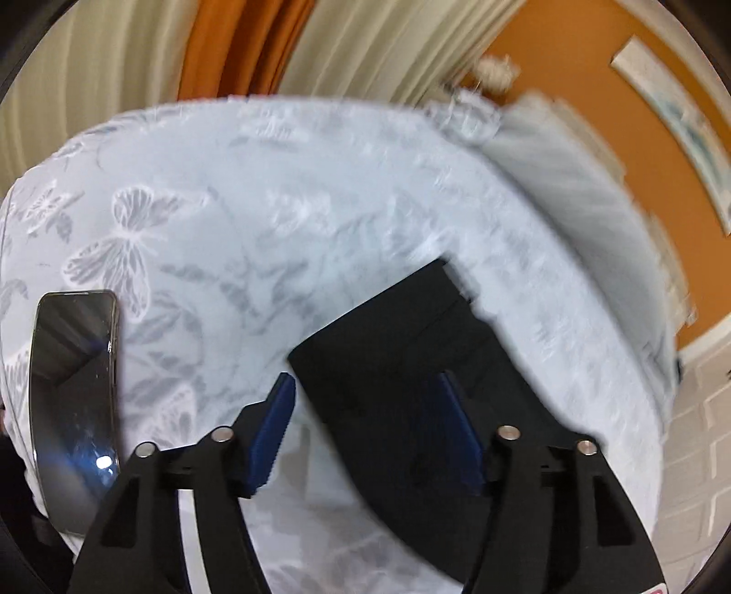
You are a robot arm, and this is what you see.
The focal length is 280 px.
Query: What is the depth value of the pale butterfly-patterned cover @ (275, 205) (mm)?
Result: 241
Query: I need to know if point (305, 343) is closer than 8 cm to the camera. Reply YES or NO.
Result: NO
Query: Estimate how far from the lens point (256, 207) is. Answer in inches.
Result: 9.1
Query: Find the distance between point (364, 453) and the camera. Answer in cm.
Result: 16.7
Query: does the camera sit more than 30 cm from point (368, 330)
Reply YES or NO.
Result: NO
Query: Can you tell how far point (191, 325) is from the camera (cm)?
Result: 16.1
